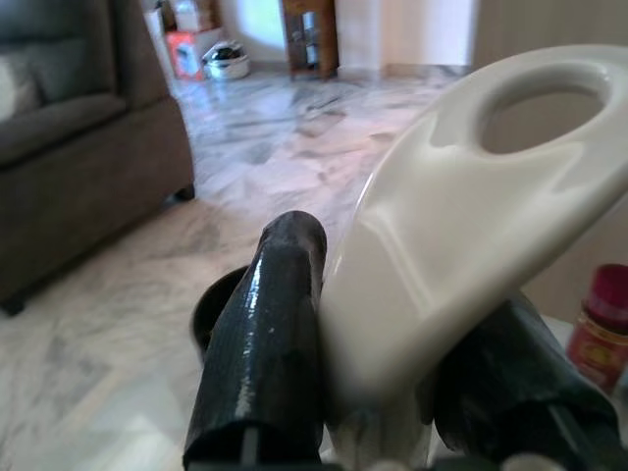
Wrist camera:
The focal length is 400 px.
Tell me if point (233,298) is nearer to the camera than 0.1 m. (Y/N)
Y
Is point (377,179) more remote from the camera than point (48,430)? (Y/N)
N
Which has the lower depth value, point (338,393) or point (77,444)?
point (338,393)
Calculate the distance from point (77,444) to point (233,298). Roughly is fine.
1.03 m
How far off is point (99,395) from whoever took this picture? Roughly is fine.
0.94 m
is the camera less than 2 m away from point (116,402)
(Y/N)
Y
